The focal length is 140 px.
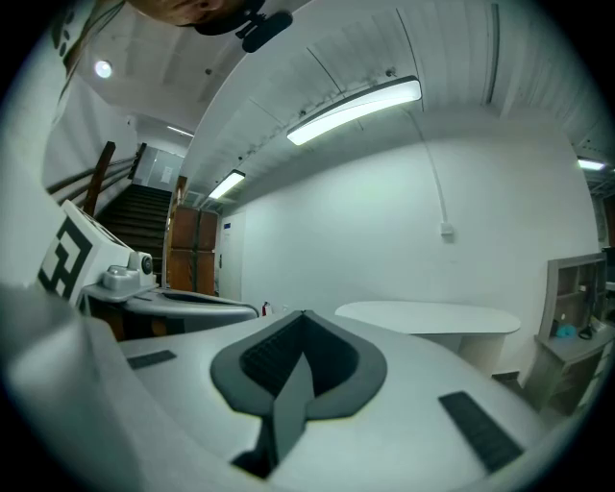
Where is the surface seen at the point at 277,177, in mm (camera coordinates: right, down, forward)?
(-498, -1089, 2278)

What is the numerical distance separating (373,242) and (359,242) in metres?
0.130

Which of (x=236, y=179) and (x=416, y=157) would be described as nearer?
(x=416, y=157)

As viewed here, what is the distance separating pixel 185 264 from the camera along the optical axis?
40.9 centimetres

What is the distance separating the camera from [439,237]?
902 millimetres

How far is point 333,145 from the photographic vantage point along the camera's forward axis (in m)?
1.611

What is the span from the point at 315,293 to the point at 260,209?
67.39 inches

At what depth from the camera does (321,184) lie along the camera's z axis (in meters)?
1.686

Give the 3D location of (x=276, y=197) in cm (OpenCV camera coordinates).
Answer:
(-48.9, -71.4, 222.1)

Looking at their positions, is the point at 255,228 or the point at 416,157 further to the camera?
the point at 255,228

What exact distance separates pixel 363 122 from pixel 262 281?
257.4cm

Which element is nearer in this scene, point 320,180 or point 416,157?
point 416,157

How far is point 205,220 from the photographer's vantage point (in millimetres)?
471

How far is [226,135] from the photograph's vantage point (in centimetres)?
144.2

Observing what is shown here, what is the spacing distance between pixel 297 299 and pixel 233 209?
2659mm

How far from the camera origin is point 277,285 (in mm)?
2020

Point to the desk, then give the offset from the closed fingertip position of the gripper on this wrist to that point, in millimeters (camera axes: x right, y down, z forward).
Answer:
[431,315], offset (785, 405, 570)

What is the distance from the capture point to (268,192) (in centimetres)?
237.9
